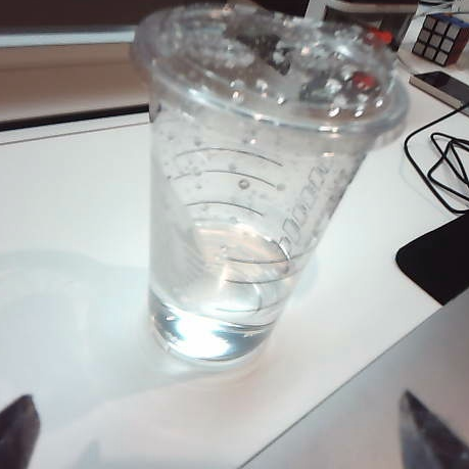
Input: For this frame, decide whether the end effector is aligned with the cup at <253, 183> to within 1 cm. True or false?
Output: false
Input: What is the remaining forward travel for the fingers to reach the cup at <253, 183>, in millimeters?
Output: 71
